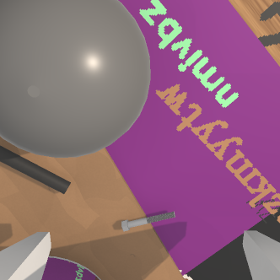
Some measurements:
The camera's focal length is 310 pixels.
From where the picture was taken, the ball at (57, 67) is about 7.2 centimeters away.
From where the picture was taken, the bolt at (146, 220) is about 14.6 centimeters away.
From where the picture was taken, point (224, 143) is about 13.6 centimeters away.
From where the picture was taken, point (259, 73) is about 12.4 centimeters away.
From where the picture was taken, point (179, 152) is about 13.8 centimeters away.
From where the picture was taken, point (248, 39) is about 11.9 centimeters away.
